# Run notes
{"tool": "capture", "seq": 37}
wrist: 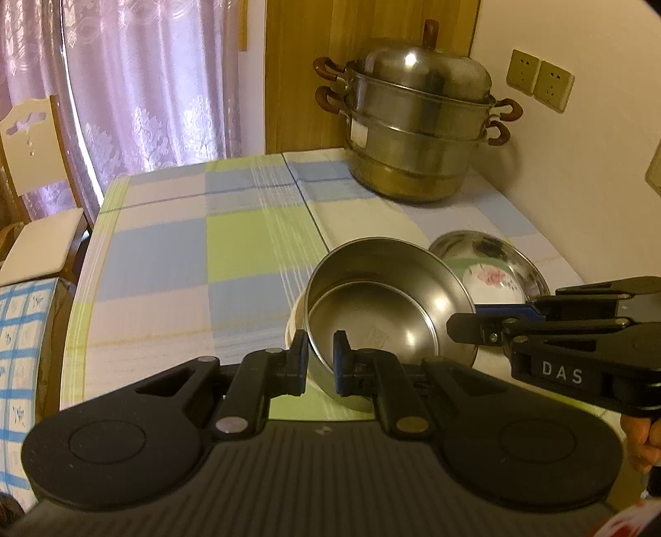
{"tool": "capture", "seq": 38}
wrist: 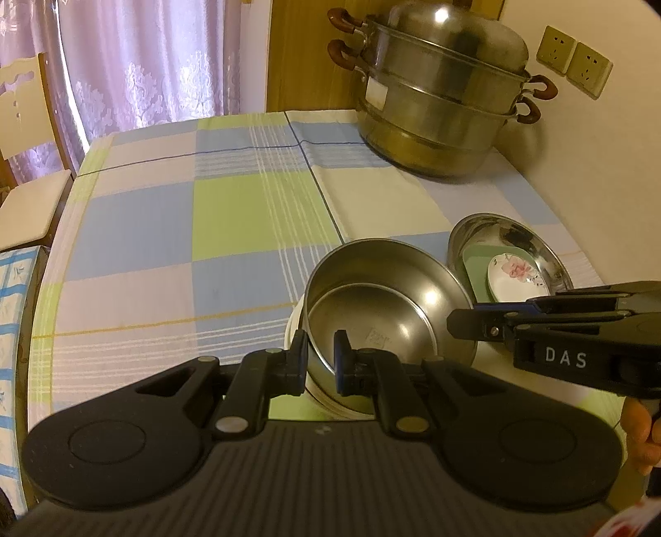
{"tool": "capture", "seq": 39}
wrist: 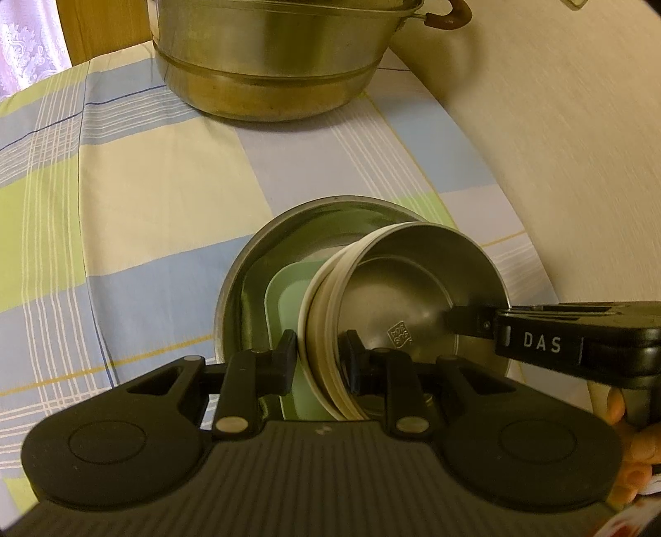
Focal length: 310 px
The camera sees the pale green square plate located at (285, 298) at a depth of 9 in.
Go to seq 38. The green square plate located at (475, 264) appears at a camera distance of 15 in.
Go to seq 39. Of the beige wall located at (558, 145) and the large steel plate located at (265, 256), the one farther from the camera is the beige wall.
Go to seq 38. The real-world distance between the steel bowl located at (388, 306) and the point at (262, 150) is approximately 14 in.
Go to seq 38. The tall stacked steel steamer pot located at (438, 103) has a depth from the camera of 15 in.
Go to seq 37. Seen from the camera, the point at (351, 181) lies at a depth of 24 in.
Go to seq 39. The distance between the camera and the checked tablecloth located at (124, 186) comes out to 9 in.
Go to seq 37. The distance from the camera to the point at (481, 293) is 16 in.
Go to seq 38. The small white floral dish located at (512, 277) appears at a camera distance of 14 in.
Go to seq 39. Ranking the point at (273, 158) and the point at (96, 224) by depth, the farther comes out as the point at (273, 158).
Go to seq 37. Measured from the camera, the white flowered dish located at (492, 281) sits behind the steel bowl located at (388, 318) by 8 in.
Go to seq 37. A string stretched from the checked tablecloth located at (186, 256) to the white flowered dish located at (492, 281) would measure 18 in.
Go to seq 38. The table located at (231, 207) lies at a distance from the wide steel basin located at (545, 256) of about 18 in.
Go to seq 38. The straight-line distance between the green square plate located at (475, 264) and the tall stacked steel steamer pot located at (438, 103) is 9 in.
